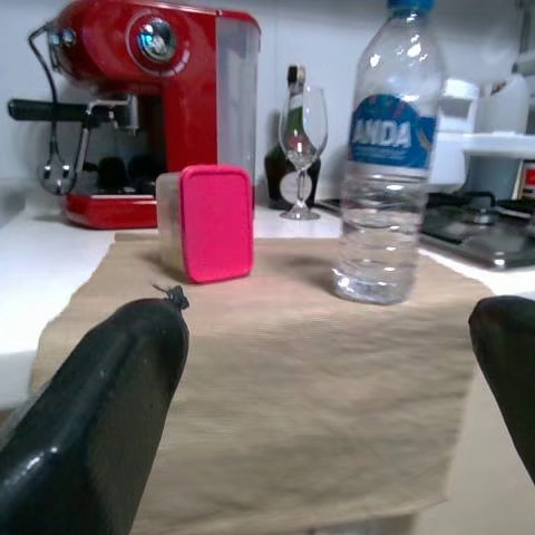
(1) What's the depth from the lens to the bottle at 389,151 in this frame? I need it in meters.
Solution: 0.294 meters
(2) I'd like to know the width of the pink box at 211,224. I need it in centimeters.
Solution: 8.0 centimeters
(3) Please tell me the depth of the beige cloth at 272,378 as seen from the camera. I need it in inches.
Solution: 11.7 inches
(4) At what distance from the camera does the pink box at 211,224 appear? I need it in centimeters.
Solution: 35.1 centimeters
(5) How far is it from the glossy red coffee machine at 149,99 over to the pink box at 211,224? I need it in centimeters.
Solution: 32.1 centimeters
